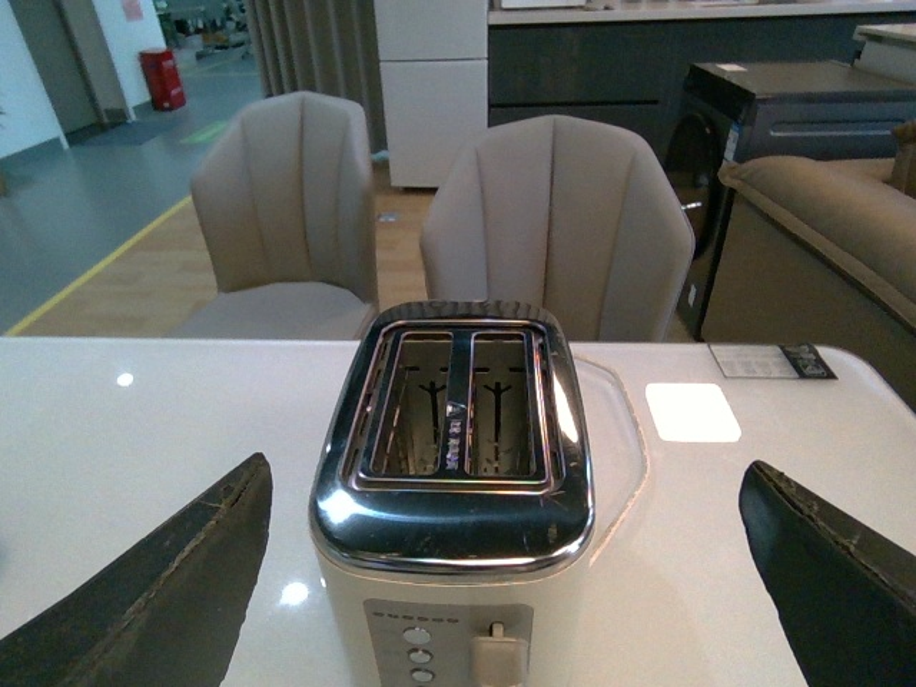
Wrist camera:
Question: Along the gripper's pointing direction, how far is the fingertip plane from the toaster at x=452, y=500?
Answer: 13.7 cm

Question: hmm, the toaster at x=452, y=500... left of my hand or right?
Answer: left

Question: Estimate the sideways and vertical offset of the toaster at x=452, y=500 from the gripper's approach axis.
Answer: left 1.1 cm and down 14.1 cm

